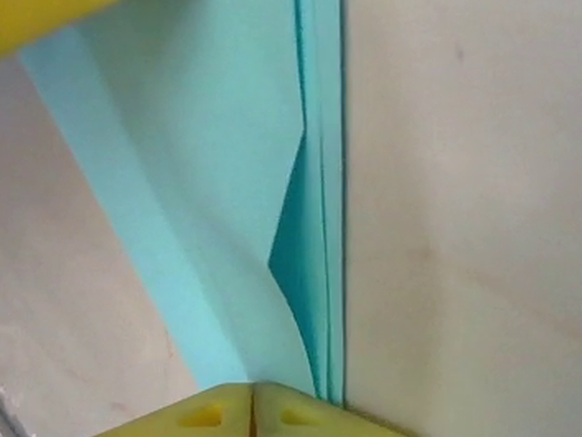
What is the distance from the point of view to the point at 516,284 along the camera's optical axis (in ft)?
0.211

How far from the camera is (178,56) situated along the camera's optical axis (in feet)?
0.298

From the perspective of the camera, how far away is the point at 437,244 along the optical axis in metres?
0.069

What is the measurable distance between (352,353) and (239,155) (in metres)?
0.030

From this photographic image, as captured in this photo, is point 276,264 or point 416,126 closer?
point 416,126

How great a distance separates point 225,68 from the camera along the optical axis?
84 millimetres

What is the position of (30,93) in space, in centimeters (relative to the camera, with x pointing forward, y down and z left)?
(13.1, -2.6, 5.5)

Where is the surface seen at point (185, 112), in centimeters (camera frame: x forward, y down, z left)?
(9.4, -1.6, 1.6)

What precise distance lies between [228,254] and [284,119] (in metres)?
0.026

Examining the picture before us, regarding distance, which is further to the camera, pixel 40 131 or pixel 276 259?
pixel 40 131

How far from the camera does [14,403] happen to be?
21.3 cm

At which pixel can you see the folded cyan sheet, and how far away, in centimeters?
(248, 117), 8.4 centimeters

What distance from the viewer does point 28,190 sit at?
14.7 cm

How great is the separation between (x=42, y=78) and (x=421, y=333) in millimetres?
91

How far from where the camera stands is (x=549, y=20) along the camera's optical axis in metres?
0.054

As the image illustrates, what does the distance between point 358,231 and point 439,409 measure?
0.073 feet

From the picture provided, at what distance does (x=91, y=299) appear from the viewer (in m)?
0.140

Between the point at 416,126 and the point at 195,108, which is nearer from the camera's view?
the point at 416,126
